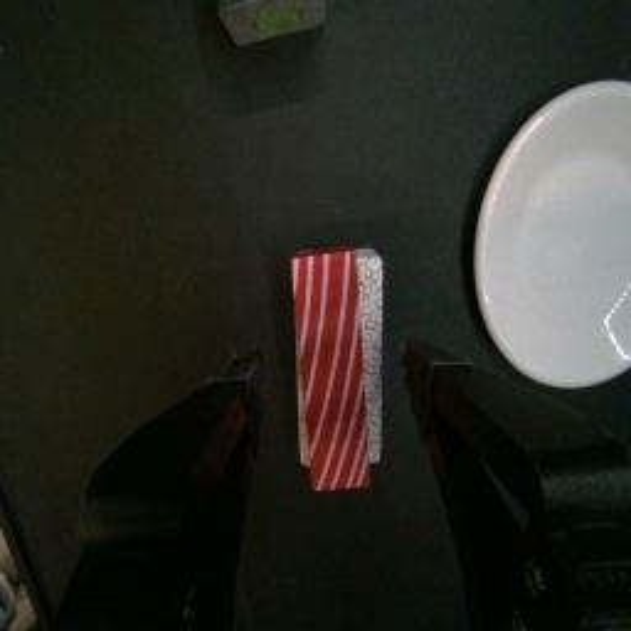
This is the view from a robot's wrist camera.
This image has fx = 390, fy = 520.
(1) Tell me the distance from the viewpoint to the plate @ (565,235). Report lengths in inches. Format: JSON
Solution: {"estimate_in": 7.9}
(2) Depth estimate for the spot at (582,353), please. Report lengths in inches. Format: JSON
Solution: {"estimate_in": 8.2}
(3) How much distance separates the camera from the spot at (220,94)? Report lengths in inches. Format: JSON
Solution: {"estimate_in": 7.6}
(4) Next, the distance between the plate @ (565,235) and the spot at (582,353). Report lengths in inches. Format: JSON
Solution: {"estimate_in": 2.0}
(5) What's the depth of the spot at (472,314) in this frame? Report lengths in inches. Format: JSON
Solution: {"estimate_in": 8.5}
